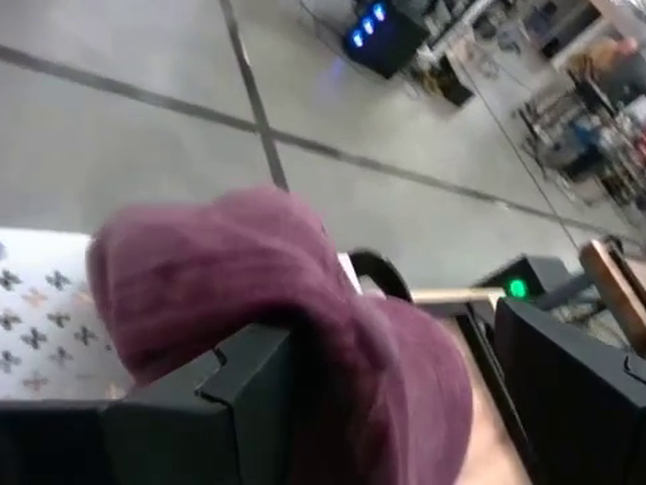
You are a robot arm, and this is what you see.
**Question:** How far away does the spot at x=354, y=108 sit from the point where this was shot? Report lengths in meters.
**Answer:** It's roughly 2.75 m from the lens.

**Question:** How far from the camera would you say the spot at x=611, y=197 is? Report lengths in meters.
**Answer:** The spot at x=611, y=197 sits about 5.05 m away.

**Question:** Could you figure out which of the spot at x=295, y=128 and the spot at x=551, y=162 is farther away?
**Answer:** The spot at x=551, y=162 sits farther back.

**Question:** I need to know if the spot at x=534, y=249 is closer than 8 m to the camera. Yes or no?
**Answer:** yes

